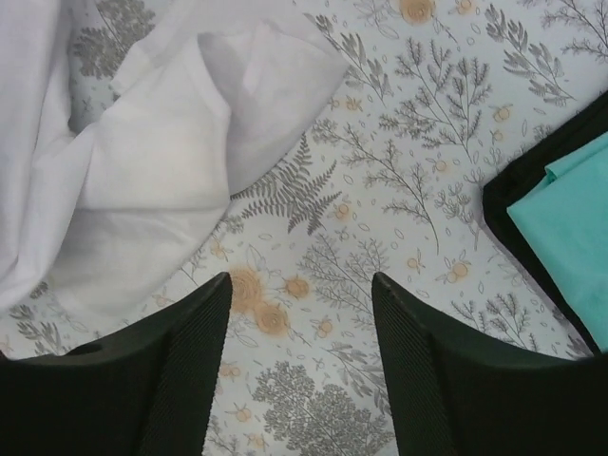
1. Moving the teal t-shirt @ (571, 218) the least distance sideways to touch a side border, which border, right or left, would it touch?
Right
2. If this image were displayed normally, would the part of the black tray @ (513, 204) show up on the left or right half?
Right
